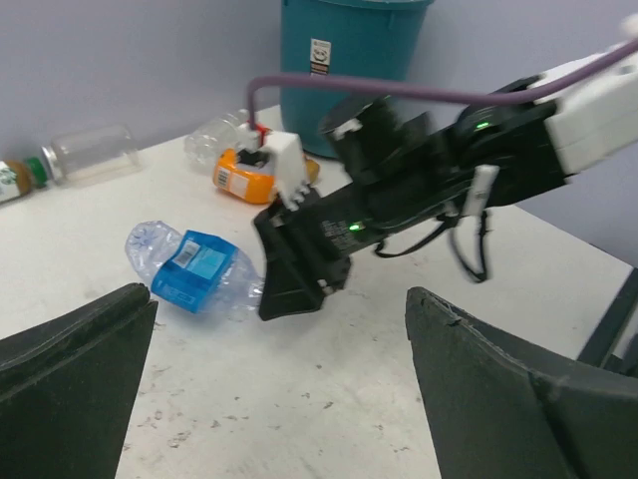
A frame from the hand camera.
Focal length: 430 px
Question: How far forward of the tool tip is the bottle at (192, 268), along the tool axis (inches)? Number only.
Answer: 7.5

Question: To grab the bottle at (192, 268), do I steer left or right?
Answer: left

